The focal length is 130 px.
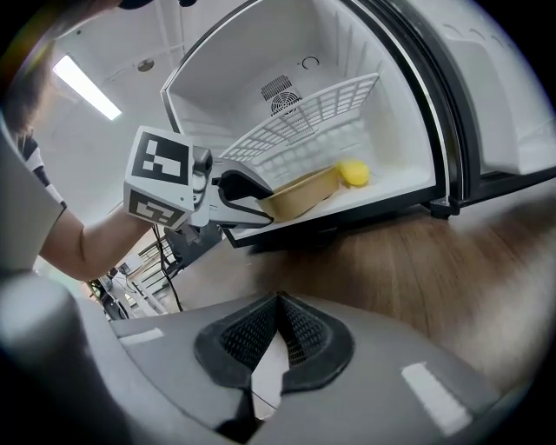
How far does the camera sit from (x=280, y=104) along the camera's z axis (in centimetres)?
30.5

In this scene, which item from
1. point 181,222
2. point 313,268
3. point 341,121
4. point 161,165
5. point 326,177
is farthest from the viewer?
point 341,121

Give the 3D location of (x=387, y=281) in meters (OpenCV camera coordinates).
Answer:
(0.108, 0.058, 0.103)

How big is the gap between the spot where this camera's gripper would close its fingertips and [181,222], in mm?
111

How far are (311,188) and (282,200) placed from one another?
2.09 inches

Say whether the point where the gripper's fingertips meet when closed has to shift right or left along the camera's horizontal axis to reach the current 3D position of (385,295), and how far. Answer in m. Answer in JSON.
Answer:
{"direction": "right", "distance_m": 0.105}

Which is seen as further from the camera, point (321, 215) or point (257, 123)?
point (257, 123)

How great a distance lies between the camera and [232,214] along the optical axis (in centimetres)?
17.1

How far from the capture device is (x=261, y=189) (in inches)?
8.36

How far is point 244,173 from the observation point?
0.198 metres

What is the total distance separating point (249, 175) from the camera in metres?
0.203

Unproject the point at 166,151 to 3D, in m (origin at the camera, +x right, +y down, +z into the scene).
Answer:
(-0.106, -0.068, 0.092)

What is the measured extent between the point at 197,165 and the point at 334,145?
1.123 ft

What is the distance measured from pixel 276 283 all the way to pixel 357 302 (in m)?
0.108

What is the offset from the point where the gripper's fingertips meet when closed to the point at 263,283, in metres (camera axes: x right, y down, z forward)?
(-0.015, 0.039, 0.082)

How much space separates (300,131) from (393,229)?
12.45 inches

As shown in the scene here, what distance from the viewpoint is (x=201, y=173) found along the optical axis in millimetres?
138

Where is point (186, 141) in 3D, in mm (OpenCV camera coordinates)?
(-100, -89, 112)

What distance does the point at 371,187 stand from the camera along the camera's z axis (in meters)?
0.184

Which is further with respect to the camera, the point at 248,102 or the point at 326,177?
the point at 248,102

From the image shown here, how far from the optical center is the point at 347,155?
0.312m

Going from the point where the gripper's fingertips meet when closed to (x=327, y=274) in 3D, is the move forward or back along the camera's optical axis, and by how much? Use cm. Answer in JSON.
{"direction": "forward", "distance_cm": 4.6}

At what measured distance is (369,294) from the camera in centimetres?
10.2

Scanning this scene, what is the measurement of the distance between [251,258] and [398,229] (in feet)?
0.911

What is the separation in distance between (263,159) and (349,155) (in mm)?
261

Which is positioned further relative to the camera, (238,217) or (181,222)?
(238,217)

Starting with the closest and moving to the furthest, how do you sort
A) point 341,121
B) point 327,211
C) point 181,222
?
point 181,222, point 327,211, point 341,121
